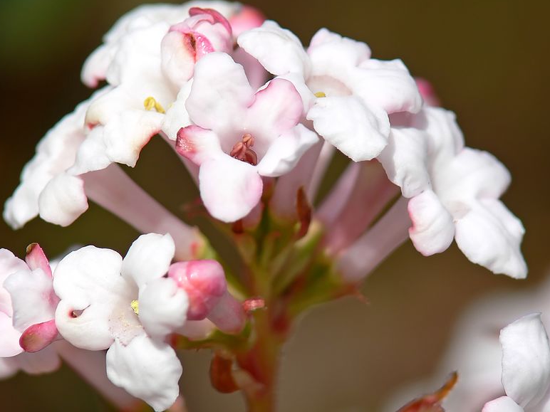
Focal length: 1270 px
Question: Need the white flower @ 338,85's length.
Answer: About 1.1 centimeters.

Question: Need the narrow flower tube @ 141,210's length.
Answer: About 1.0 centimeters.

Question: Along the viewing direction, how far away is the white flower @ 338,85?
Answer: About 9.1 centimeters.

